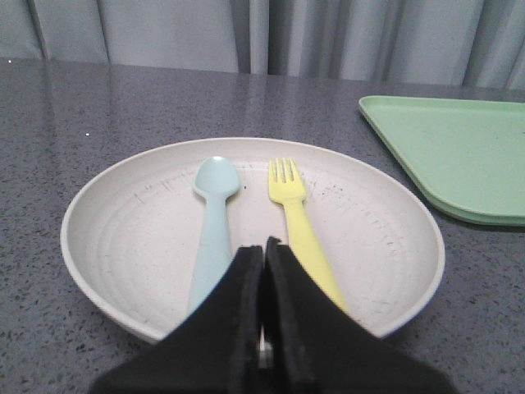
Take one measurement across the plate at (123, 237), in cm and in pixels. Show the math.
True size: about 18.9 cm
Edges: (61, 241), (440, 234)
Size in the image = sqrt((440 - 61)^2 + (241 - 234)^2) = 379 px
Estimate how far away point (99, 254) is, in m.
0.21
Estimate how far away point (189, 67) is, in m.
0.62
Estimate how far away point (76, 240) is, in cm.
20.0
